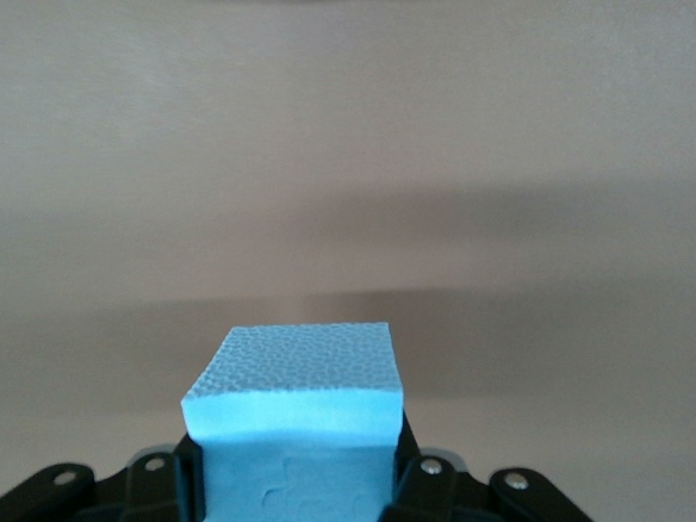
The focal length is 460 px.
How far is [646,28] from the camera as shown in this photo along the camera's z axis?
0.24 metres

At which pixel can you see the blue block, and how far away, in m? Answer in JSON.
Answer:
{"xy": [293, 416], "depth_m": 0.117}

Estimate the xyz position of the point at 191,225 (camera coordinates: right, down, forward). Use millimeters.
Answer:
(-87, -20, 255)

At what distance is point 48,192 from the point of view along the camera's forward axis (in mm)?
247

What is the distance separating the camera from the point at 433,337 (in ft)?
0.91

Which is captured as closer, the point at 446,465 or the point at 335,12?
the point at 446,465

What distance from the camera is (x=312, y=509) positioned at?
0.12 meters

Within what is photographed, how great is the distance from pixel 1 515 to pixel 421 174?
8.56 inches

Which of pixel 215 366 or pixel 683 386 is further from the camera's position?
pixel 683 386

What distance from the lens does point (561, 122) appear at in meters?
0.25

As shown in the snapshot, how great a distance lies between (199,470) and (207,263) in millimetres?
150

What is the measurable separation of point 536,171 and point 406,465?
0.19 meters

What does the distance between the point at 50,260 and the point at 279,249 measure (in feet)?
0.43

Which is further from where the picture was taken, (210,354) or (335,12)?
(210,354)

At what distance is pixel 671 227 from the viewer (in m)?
0.26

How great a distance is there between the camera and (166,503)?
95 millimetres

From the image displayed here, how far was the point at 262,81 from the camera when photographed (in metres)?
0.24

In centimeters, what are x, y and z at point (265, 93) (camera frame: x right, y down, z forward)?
(-4.3, -8.8, 23.9)
